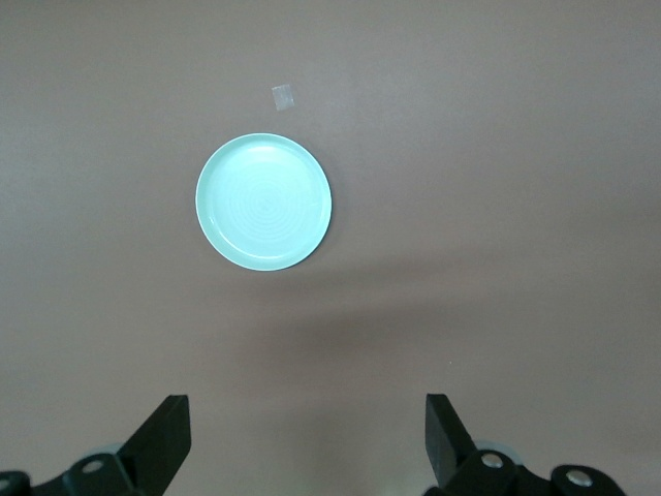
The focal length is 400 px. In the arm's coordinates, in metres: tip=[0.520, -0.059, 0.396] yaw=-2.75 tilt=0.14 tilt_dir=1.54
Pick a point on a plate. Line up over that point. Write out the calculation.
Plate: pixel (262, 196)
Where the gripper would land: (342, 235)
Offset right in the image ≈ -0.109 m
Offset up in the image ≈ 0.056 m
Image right, in the arm's axes = (cos(yaw), sin(yaw)) = (cos(-2.75), sin(-2.75)) = (-0.924, -0.382)
Image up, in the arm's axes = (-sin(yaw), cos(yaw)) = (0.382, -0.924)
Move = offset right × image right + offset up × image up = -0.109 × (-0.924, -0.382) + 0.056 × (0.382, -0.924) = (0.122, -0.010) m
Target = tip + move = (0.520, -0.059) + (0.122, -0.010) = (0.642, -0.069) m
Distance to move = √(0.122² + (-0.010)²) = 0.122 m
Lined up to begin with (within 0.02 m)? 0.122 ≥ 0.02, so no
